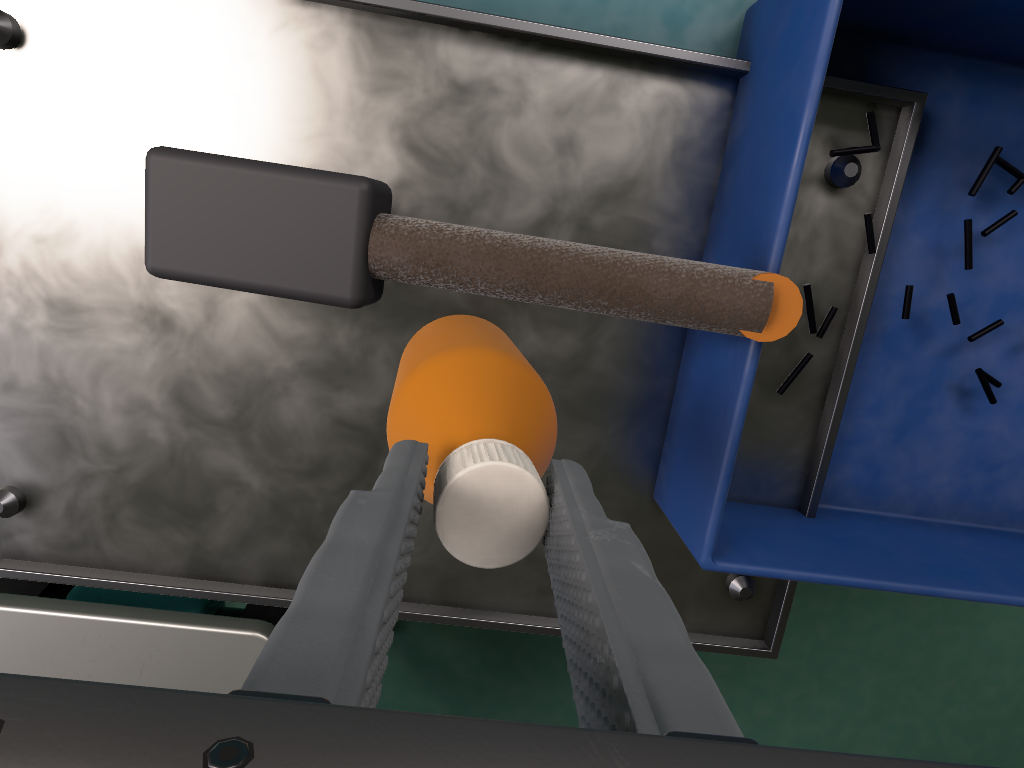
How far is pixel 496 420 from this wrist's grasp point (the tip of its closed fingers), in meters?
0.03

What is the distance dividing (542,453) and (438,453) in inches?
1.71

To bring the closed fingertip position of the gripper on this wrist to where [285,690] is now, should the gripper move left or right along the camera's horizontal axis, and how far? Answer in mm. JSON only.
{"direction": "left", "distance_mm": 22}

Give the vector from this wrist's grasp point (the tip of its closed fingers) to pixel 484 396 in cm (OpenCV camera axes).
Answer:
(-0.1, -2.8, 2.3)

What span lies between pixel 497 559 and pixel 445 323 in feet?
0.56

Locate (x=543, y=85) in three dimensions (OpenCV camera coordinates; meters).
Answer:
(0.026, -0.250, 0.529)

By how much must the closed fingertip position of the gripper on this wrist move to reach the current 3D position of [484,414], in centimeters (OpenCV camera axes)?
(-0.1, -2.2, 1.5)

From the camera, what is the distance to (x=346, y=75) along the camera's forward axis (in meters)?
0.52

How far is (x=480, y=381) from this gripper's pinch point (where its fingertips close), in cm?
4.6

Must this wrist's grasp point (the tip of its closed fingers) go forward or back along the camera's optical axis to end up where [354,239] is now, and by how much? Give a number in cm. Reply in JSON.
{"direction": "forward", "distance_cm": 21.8}

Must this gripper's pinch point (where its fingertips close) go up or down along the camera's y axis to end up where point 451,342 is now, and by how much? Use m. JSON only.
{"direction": "up", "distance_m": 0.051}

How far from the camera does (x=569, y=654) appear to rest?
0.457 ft

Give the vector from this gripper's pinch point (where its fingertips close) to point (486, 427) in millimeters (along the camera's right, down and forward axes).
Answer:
(0, -18, 10)

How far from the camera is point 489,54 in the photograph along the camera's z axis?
1.714 feet

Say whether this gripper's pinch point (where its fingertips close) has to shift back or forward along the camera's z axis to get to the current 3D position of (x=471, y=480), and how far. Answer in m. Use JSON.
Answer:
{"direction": "back", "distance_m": 0.026}

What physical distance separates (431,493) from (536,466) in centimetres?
4.0

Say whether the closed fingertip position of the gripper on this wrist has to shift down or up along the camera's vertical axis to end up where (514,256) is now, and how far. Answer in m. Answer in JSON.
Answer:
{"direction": "up", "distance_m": 0.118}

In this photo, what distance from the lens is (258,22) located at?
0.51m

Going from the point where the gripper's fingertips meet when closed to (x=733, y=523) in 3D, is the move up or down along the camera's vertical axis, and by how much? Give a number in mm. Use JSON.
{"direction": "down", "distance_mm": 91}

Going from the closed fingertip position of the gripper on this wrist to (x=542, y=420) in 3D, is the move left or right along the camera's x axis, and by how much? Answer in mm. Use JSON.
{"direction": "right", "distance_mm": 20}
